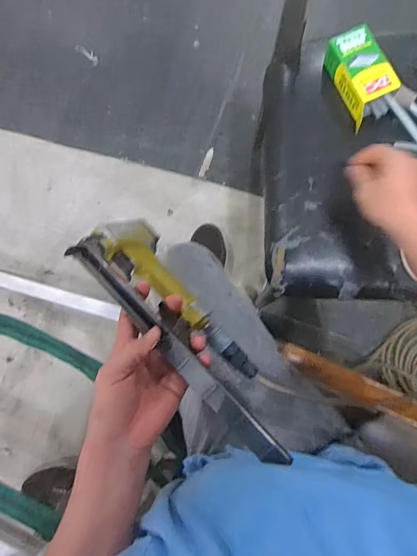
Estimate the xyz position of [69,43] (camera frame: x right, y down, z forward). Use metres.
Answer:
(-0.445, -0.750, 1.257)

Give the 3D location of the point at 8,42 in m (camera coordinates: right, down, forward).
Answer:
(-0.660, -0.776, 1.292)

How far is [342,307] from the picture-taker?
3.419 ft

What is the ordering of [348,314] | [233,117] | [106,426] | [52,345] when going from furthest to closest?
[233,117] → [348,314] → [52,345] → [106,426]

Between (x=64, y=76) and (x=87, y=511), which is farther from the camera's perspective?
(x=64, y=76)

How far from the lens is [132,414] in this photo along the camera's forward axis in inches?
15.20

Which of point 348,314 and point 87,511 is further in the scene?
point 348,314

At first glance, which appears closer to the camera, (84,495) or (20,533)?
(84,495)

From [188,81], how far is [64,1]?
508 mm

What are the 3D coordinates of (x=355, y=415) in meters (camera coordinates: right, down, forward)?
(0.236, 0.221, 0.631)

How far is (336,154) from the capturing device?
63.8 centimetres

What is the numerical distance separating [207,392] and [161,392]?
51 millimetres

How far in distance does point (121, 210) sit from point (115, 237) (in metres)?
0.720

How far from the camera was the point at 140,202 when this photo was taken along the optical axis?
1148 millimetres

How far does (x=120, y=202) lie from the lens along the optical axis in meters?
1.159

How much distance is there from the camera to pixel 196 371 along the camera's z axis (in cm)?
39.8

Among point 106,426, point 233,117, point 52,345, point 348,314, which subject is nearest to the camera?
point 106,426

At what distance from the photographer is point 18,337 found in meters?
0.724

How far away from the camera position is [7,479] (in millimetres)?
1059

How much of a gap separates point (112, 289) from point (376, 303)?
2.626 feet

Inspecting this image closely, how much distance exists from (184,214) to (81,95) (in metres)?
0.514

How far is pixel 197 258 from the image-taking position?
0.594 m

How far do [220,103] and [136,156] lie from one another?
0.297 metres
